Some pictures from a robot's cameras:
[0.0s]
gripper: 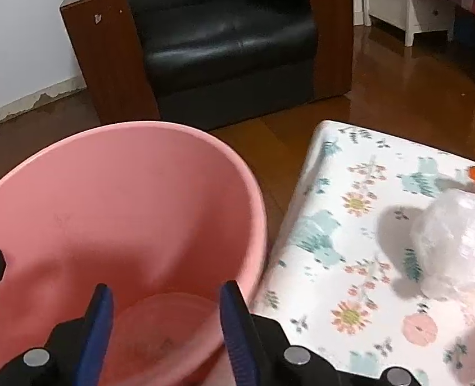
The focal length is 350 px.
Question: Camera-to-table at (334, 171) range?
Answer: 0.248 meters

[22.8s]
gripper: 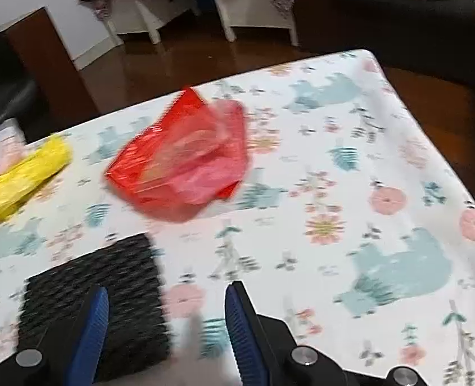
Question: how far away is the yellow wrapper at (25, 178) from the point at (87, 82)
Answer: 1.699 meters

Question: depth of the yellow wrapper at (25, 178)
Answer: 0.247 meters

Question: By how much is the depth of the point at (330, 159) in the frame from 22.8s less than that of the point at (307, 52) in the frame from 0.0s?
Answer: 0.812 meters

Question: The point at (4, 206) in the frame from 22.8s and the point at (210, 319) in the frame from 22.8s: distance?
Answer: 0.197 meters

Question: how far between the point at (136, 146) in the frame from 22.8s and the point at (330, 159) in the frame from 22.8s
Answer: 0.137 meters

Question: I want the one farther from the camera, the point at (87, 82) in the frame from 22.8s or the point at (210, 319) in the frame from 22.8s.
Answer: the point at (87, 82) in the frame from 22.8s

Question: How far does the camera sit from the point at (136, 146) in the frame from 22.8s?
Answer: 0.243 meters

